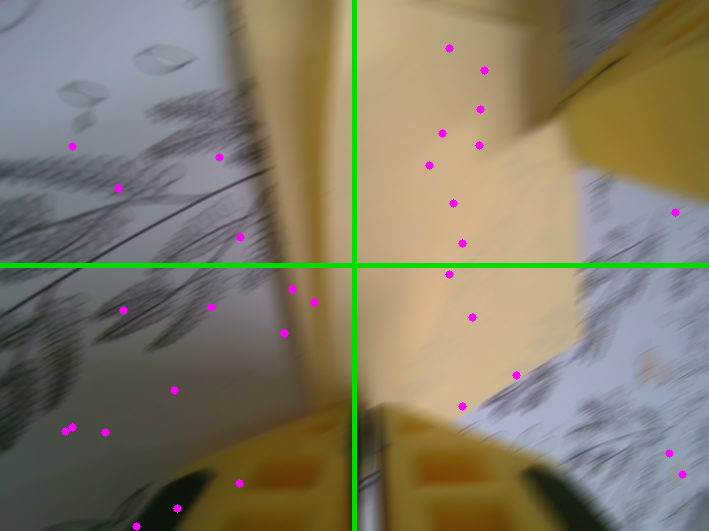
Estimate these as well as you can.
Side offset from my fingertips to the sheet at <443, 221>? Right by 1.8 cm
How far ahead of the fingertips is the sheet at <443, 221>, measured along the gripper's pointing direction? About 2.8 cm
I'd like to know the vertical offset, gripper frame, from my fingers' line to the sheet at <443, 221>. Up by 3.6 cm
